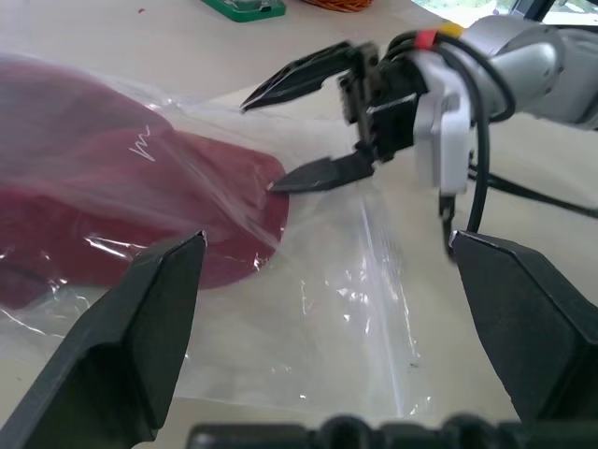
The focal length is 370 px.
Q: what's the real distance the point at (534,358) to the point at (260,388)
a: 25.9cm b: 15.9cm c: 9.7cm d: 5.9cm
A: b
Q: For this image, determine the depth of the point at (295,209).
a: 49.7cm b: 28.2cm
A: b
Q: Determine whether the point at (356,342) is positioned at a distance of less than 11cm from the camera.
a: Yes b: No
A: b
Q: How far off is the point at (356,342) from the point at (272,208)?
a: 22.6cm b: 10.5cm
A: b
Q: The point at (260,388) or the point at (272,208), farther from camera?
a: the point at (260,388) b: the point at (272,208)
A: b
